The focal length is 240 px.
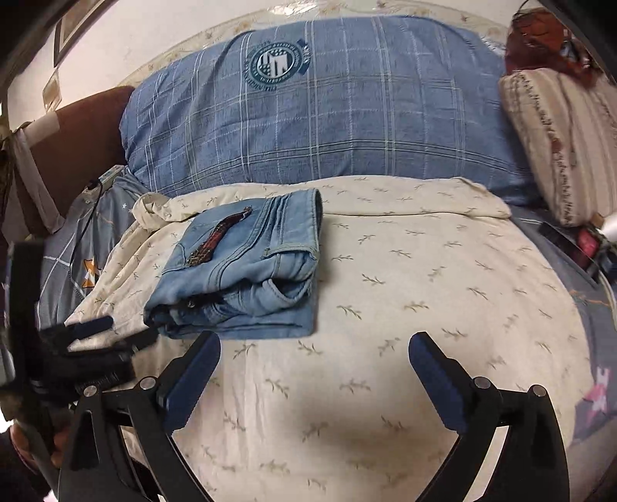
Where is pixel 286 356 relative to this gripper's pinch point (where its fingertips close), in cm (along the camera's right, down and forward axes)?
(-2.5, 5.0, 7.9)

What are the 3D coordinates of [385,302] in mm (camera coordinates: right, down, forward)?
(75, 41, 233)

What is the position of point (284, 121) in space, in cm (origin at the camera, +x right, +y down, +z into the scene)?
(-6.0, -30.6, 44.8)

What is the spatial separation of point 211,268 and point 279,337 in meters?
0.094

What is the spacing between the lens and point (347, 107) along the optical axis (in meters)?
0.405

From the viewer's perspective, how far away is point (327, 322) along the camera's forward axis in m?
0.227

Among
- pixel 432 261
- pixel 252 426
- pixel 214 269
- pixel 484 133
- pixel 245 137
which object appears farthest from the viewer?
pixel 245 137

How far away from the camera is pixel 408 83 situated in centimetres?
34.9

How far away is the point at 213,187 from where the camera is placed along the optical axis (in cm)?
53.7

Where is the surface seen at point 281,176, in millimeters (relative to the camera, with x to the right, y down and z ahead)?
(-69, -195, 507)

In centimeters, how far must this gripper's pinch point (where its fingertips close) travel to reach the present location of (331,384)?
8.7

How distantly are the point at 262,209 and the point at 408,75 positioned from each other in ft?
1.350

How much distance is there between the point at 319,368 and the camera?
196 mm

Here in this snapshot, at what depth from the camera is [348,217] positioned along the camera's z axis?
364 mm

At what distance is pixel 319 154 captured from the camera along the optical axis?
466 mm

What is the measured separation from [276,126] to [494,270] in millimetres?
490

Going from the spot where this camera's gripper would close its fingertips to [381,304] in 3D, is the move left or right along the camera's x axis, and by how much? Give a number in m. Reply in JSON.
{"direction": "right", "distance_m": 0.069}

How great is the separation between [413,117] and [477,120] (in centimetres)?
14.7

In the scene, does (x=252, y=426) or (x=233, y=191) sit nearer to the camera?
(x=252, y=426)

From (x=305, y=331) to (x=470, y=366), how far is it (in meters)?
0.160

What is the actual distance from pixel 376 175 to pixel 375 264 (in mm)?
258

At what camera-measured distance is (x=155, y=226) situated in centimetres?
47.2

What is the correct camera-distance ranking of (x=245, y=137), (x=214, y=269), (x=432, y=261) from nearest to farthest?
(x=214, y=269) < (x=432, y=261) < (x=245, y=137)

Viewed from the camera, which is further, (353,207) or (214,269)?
(353,207)

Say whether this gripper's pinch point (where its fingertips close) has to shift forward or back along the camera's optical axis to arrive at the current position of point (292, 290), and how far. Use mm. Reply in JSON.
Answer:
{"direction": "forward", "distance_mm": 88}

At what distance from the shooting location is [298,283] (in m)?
0.223

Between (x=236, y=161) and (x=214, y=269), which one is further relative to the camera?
(x=236, y=161)
